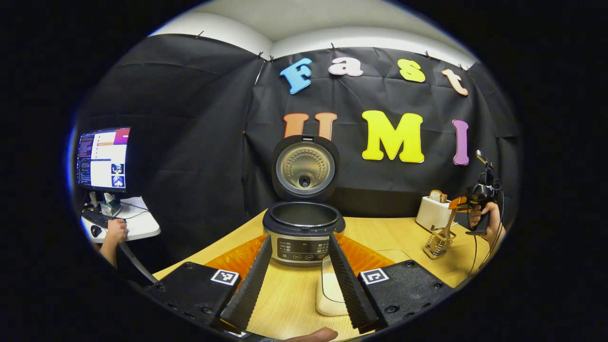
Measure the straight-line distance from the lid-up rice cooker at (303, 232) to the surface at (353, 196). About 507 millimeters.
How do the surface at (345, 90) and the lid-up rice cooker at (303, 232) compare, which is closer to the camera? The lid-up rice cooker at (303, 232).
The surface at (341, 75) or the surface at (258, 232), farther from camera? The surface at (341, 75).
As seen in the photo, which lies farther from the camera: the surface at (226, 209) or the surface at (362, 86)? The surface at (226, 209).
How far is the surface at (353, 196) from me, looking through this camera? About 728 millimeters.
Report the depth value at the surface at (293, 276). About 273 millimeters.
